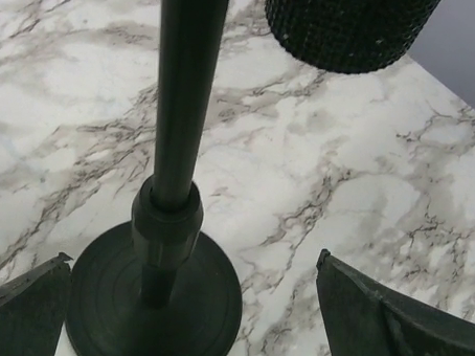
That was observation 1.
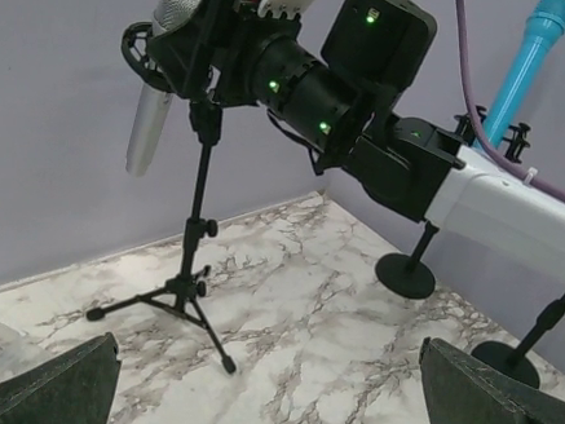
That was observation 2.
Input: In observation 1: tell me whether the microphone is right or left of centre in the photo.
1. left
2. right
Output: 2. right
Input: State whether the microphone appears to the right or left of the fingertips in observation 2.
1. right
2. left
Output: 2. left
